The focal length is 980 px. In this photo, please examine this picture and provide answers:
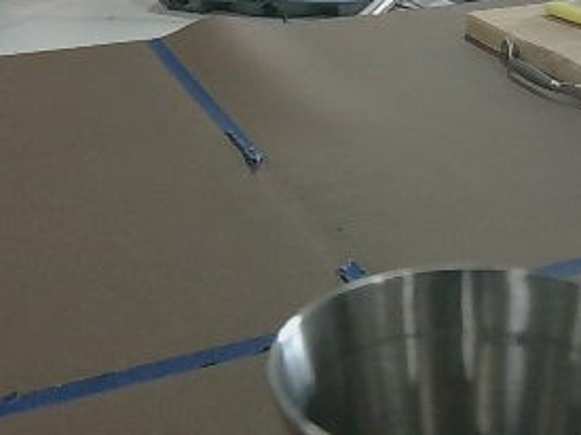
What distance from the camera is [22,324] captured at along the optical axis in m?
0.381

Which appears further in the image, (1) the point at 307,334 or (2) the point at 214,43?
(2) the point at 214,43

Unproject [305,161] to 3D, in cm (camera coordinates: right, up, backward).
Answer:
(0.8, 2.9, -50.8)

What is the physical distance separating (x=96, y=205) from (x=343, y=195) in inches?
4.54

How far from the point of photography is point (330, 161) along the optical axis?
50.7 cm

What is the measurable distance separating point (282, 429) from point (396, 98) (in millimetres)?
311

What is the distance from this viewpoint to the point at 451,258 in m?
0.412

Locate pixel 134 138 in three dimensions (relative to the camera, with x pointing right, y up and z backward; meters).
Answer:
(-0.084, 0.043, -0.545)

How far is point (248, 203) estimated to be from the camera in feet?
1.532

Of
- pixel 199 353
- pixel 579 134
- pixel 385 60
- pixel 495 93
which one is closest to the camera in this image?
pixel 199 353

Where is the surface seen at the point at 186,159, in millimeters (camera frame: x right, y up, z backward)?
(-53, 30, -516)

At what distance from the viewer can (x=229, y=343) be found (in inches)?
14.30

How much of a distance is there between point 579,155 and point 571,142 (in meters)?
0.017

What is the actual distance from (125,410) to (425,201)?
7.44 inches

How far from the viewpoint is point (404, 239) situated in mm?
429

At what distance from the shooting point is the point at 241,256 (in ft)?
1.381

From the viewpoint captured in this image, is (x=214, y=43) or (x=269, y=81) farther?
(x=214, y=43)

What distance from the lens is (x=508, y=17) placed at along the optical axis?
683mm

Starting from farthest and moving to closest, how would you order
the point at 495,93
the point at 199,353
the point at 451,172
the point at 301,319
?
1. the point at 495,93
2. the point at 451,172
3. the point at 199,353
4. the point at 301,319

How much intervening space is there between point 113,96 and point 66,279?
220mm

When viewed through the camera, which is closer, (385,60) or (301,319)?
(301,319)

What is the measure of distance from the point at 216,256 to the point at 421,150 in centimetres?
14.6

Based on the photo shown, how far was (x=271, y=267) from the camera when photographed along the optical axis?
0.412 metres
